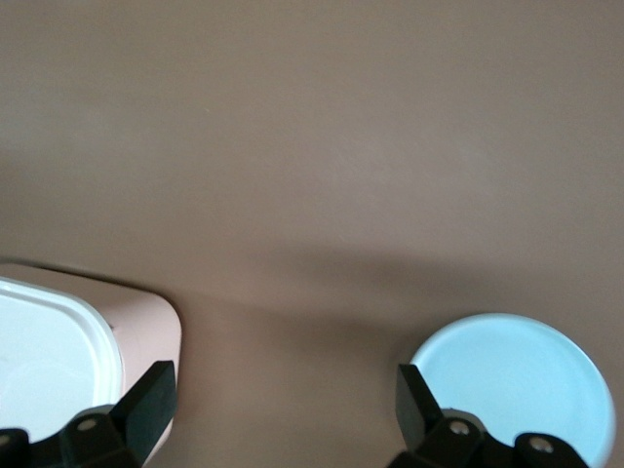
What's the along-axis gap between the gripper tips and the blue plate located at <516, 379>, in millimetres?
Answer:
195 mm ahead.
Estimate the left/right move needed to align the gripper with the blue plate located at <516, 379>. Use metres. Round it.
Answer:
It comes to 0.21 m to the right.
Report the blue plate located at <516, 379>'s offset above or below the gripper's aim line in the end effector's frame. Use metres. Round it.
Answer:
Move the gripper 0.11 m down.
